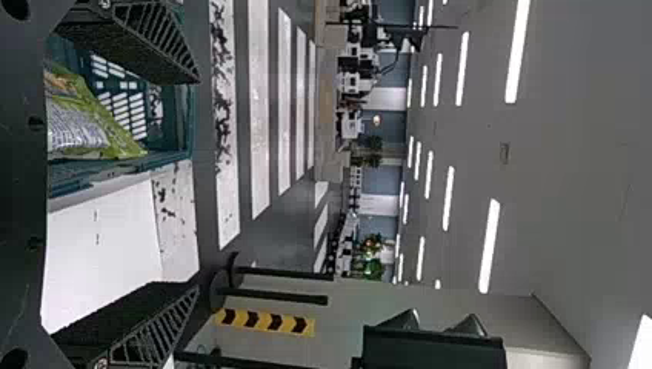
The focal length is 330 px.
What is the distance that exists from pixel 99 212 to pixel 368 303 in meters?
2.607

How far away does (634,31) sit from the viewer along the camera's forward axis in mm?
2032

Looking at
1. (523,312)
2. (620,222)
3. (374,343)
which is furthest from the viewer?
(523,312)

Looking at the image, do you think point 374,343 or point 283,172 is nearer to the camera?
point 374,343

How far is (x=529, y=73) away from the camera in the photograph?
3.349m

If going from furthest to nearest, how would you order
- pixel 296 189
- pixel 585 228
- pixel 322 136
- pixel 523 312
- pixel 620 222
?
pixel 322 136
pixel 296 189
pixel 523 312
pixel 585 228
pixel 620 222

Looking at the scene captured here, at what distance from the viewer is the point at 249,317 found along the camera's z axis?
2.576 m

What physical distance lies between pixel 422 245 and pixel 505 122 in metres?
5.266

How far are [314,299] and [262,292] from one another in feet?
1.314

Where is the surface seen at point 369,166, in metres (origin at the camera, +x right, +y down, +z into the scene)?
(1.871, -0.692, 14.344)

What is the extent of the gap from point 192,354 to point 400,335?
1.121 meters

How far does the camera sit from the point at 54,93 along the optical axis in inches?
13.38

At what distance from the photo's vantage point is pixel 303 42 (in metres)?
5.058

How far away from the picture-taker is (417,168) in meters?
10.608

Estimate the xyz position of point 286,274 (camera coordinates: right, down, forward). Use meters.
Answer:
(-0.341, 0.793, 2.884)

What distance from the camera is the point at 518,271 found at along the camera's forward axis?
3299mm

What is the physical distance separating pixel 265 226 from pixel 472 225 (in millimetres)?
3011

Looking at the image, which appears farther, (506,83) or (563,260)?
(506,83)

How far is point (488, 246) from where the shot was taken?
4.069m

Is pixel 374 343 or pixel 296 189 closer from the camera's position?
pixel 374 343

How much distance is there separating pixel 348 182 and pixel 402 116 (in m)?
3.551

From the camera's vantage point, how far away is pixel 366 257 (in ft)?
35.462

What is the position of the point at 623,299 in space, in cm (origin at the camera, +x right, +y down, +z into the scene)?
(176.2, 69.0, 196.0)
